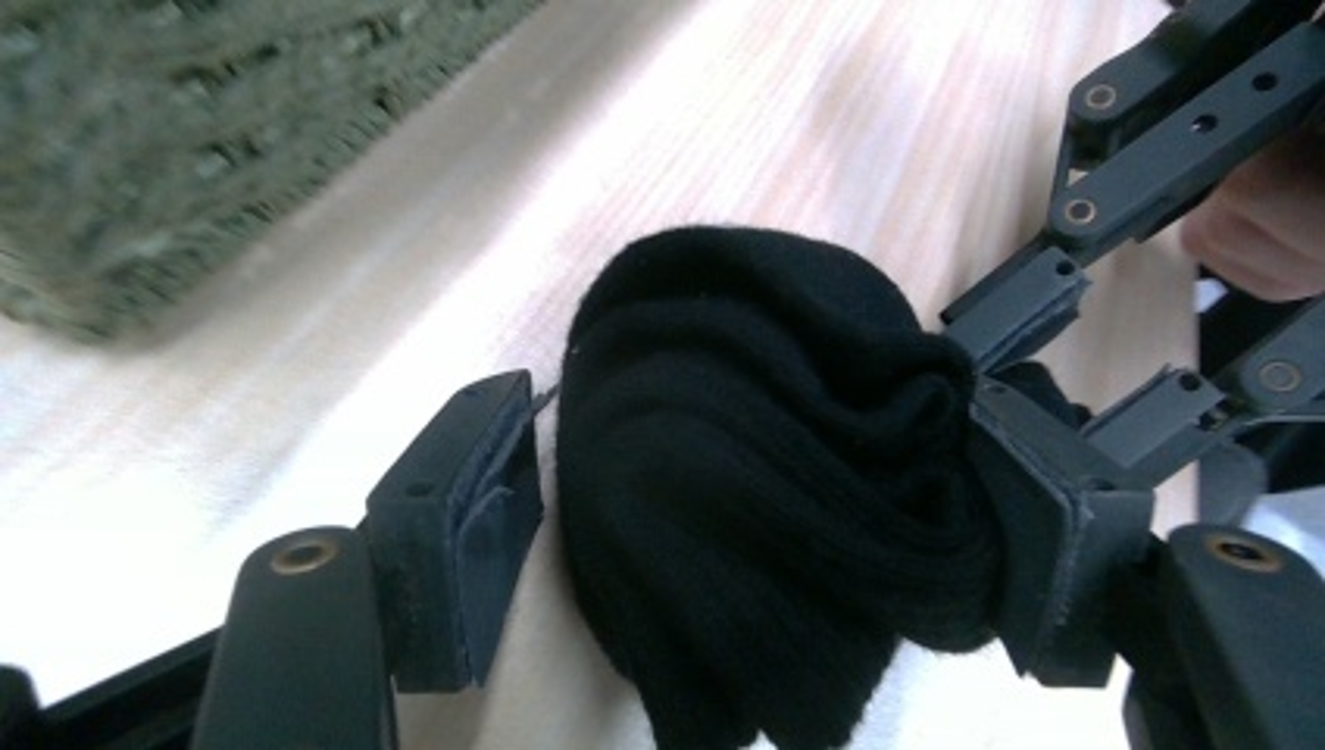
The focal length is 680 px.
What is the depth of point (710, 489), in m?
0.076
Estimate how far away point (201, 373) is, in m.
0.095
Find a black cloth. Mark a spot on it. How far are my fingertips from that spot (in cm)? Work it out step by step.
Where the fingertips would meet: pixel (721, 420), depth: about 11.4 cm
Black cloth: pixel (779, 526), depth: about 7.6 cm
Ahead = object depth - fingertip depth = 7.6 - 11.4 = -3.8 cm
Right of the fingertips: about 0.3 cm
Down from the fingertips: about 0.9 cm
Straight-line distance = sqrt(ahead^2 + right^2 + down^2) = sqrt((-3.8)^2 + 0.3^2 + 0.9^2) = 3.9 cm
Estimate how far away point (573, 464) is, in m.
0.085
